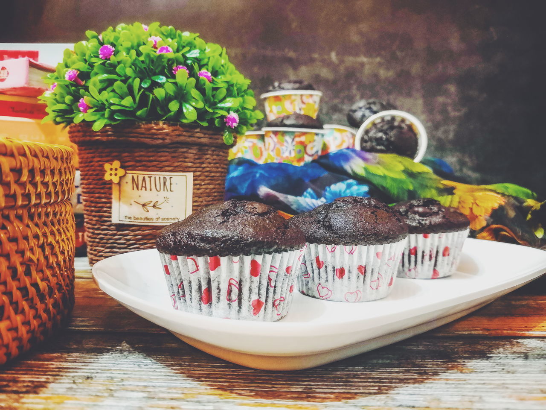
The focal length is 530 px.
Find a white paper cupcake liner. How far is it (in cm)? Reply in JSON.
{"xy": [233, 284], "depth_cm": 25.5}
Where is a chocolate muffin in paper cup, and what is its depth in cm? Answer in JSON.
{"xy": [232, 262], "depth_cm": 25.1}
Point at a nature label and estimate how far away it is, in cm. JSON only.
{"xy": [152, 198], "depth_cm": 35.0}
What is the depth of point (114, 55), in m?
0.333
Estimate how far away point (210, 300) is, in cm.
26.0
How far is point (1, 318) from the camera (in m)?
0.216
